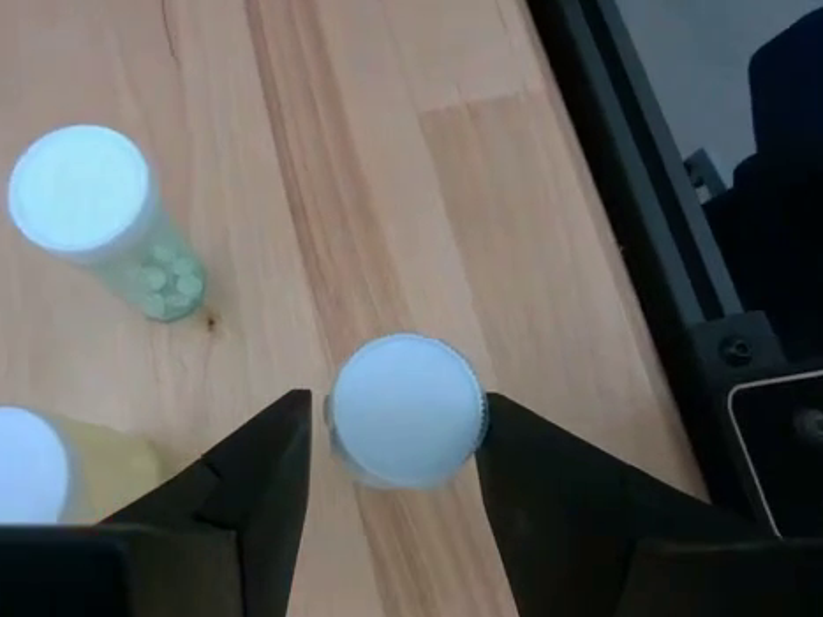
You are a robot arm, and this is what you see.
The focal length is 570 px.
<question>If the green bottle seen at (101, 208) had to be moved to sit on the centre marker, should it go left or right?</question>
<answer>Right.</answer>
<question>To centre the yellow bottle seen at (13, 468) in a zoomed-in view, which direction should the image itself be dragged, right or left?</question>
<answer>Right.</answer>
